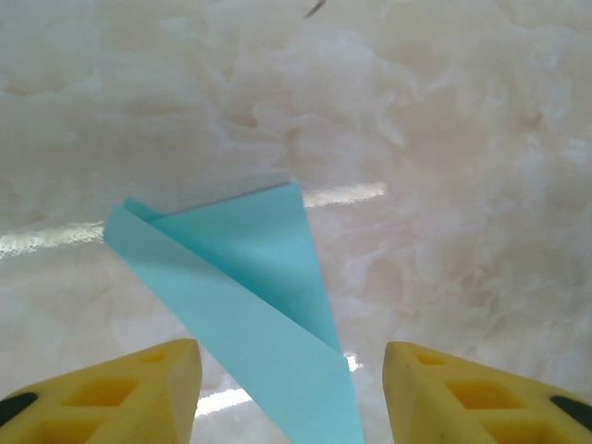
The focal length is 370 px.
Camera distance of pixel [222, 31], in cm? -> 14.1 cm
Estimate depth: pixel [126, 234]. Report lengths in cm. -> 13.9 cm
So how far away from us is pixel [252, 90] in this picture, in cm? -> 14.7 cm
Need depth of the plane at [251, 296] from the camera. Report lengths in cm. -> 15.2 cm
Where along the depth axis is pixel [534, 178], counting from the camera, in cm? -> 19.3 cm
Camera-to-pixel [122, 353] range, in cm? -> 14.3 cm
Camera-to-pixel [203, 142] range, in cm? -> 14.3 cm
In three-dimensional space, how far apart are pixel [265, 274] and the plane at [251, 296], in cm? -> 1.1 cm
